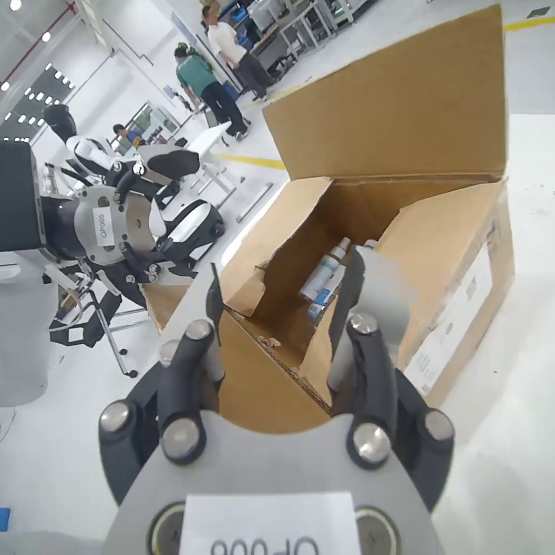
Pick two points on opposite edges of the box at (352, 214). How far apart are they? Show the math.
Actual span ≈ 30.8 cm
Endpoints: (261, 219), (508, 207)
Span in pixels = √((508 − 261)² + (219 − 207)²) = 247 px
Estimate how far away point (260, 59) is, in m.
4.530
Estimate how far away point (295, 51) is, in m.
4.550
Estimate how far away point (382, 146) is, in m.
0.256
